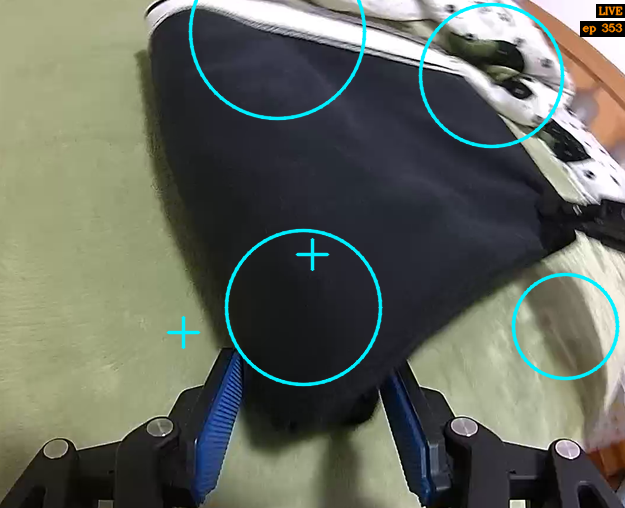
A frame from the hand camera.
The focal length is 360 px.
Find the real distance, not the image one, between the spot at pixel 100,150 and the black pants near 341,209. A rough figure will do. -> 5 inches
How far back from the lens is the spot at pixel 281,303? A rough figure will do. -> 4 inches
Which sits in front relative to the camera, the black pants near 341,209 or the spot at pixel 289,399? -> the spot at pixel 289,399
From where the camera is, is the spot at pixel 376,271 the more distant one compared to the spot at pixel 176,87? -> no
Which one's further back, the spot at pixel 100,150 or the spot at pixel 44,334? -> the spot at pixel 100,150
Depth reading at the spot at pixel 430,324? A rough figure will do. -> 5 inches
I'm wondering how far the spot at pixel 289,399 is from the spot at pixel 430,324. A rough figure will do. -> 2 inches
